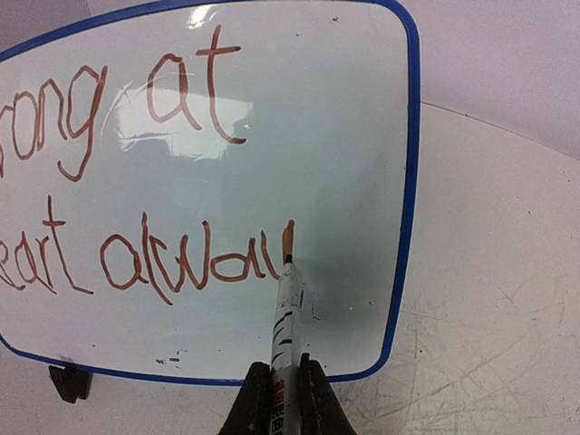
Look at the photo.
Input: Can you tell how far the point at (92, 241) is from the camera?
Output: Roughly 14.2 cm.
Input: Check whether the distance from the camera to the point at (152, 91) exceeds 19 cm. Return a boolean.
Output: False
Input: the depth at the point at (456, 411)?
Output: The camera is 17.5 cm from the point at (456, 411).
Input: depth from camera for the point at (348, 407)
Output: 18.5 cm or so.
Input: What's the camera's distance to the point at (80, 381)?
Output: Approximately 17.7 cm.
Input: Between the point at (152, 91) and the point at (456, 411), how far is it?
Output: I'd say 27.3 cm.
